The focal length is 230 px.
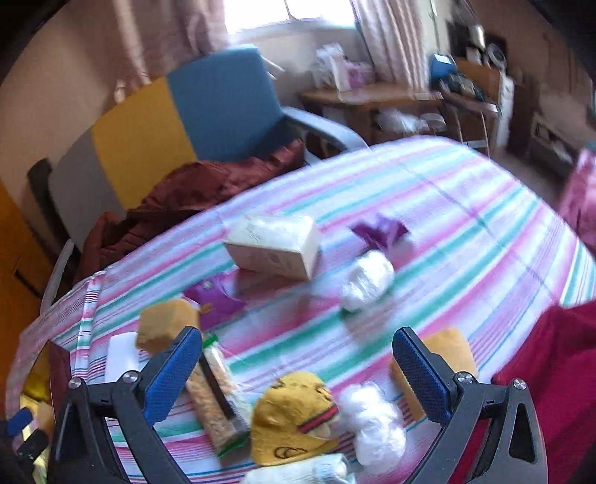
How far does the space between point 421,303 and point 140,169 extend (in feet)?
3.131

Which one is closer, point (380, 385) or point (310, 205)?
point (380, 385)

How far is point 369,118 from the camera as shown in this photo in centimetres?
69.5

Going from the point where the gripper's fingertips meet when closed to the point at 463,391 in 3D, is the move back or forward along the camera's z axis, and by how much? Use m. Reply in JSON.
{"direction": "back", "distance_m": 0.076}

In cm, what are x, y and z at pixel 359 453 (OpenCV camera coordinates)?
(4.1, 12.6, 10.6)

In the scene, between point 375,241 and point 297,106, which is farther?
point 297,106

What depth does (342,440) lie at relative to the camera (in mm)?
140

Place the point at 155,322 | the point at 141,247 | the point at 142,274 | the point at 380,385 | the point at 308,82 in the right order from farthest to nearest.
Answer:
1. the point at 308,82
2. the point at 141,247
3. the point at 142,274
4. the point at 155,322
5. the point at 380,385

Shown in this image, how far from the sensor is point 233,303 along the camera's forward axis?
23.7cm

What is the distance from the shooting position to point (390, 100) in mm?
633

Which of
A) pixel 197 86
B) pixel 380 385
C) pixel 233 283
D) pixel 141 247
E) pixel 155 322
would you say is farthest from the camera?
pixel 197 86

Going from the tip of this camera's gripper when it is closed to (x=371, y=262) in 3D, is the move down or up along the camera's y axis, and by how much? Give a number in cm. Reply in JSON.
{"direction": "up", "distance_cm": 3.5}

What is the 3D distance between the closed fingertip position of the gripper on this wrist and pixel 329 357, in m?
0.087

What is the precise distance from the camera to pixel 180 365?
0.273ft

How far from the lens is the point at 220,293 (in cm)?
23.5

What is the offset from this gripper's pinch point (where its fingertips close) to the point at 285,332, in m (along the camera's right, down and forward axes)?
(-0.012, 0.035, 0.091)

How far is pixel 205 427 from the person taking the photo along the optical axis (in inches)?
6.04

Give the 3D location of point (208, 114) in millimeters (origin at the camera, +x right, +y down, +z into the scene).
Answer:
(-323, -538, 671)

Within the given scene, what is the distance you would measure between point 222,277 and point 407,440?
27.2cm

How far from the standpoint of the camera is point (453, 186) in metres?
0.304

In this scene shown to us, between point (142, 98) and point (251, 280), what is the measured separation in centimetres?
87.5

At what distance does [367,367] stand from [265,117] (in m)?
0.874

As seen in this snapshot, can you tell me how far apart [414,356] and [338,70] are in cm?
113.9

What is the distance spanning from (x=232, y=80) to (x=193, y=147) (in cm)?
30.1

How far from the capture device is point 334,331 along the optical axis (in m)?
0.209

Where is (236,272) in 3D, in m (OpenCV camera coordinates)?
(-0.077, 0.015, 0.283)

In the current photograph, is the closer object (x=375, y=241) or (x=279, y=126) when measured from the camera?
(x=375, y=241)
